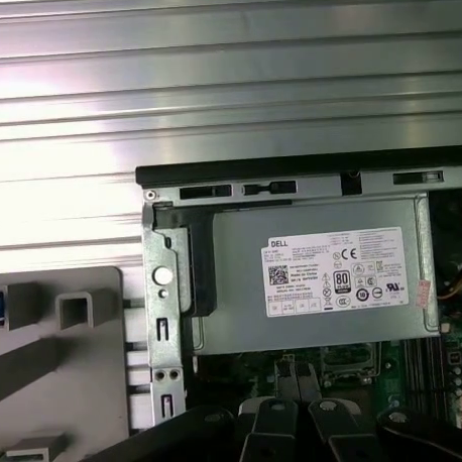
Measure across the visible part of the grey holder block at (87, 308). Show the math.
True span ≈ 5.2 cm
Opposite edges: (55, 312), (115, 306)
Apparent span = √((115 - 55)² + (312 - 306)²) = 60 px
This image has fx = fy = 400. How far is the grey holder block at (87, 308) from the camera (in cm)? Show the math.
Distance = focal length · true span / apparent span = 400 · 5.2 / 60 = 34.7 cm
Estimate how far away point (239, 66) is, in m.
0.384
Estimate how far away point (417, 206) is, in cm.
21.8
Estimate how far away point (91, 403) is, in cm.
36.0
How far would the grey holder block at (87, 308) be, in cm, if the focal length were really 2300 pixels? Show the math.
Distance = focal length · true span / apparent span = 2300 · 5.2 / 60 = 199.3 cm
